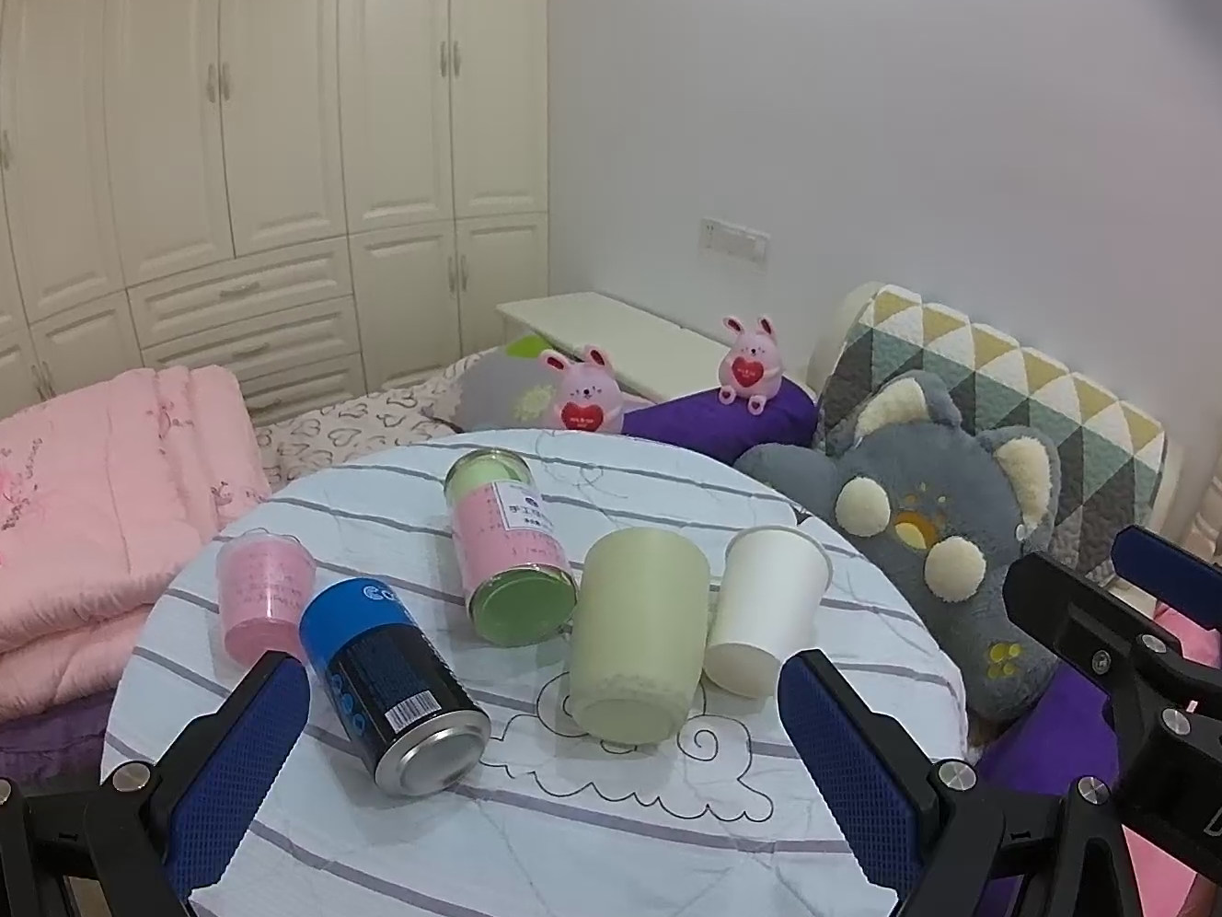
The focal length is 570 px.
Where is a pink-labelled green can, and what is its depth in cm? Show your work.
Location: (518, 586)
Edges: (457, 555), (556, 537)
Apparent size = √((556 - 457)² + (555 - 537)²) = 101 px
Real size ≈ 6.1 cm
Depth = focal length · real size / apparent size = 570 · 6.1 / 101 = 34.4 cm
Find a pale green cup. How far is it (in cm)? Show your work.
Location: (641, 615)
Edges: (572, 629), (705, 643)
Apparent size = √((705 - 572)² + (643 - 629)²) = 134 px
Real size ≈ 7.0 cm
Depth = focal length · real size / apparent size = 570 · 7.0 / 134 = 29.8 cm
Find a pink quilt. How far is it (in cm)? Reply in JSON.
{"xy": [94, 490], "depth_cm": 76.1}
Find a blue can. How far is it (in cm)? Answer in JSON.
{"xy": [411, 723], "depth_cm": 23.0}
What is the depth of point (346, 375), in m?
1.96
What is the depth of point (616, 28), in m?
1.34
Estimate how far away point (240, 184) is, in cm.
143.3
